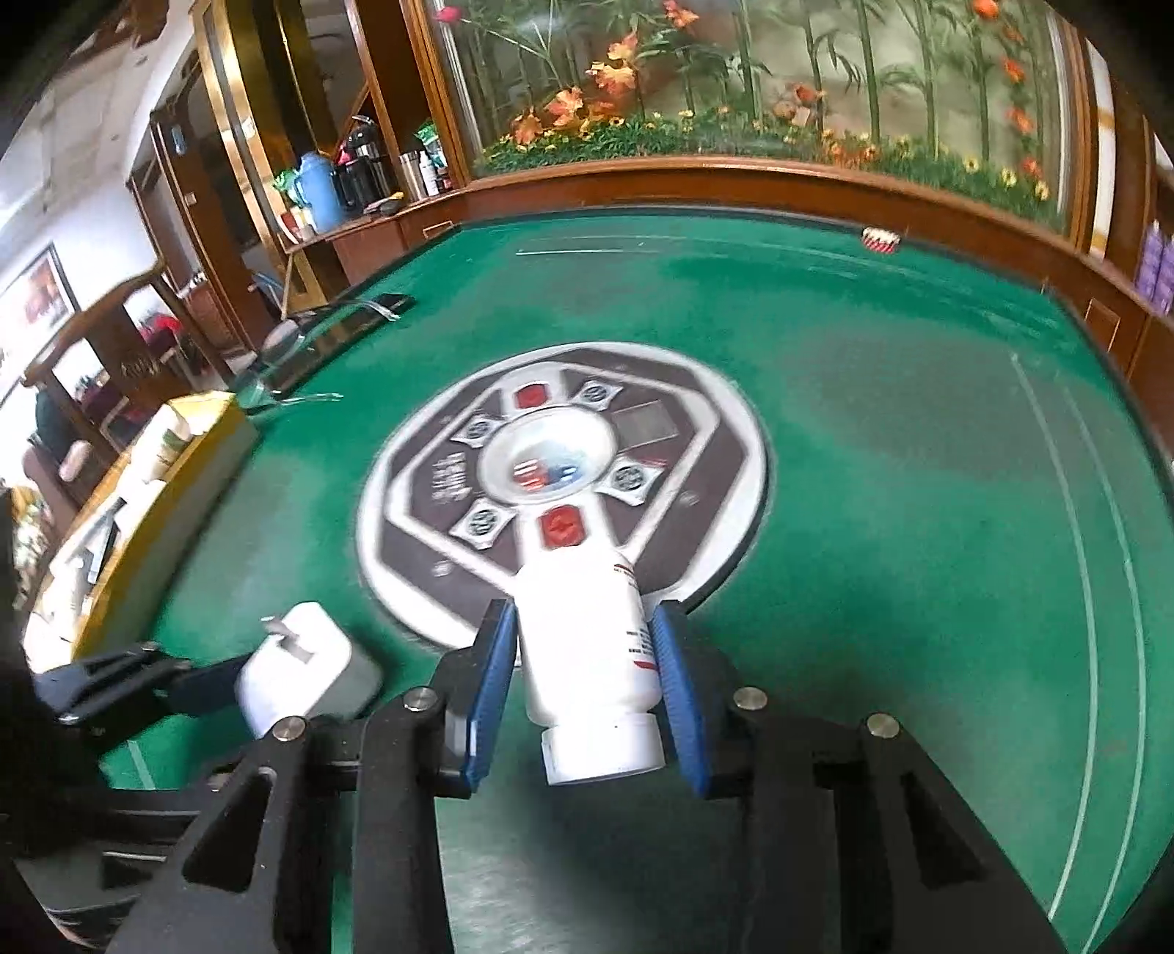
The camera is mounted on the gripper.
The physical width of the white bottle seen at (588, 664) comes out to 3.3 cm.
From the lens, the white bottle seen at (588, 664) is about 10.2 cm away.
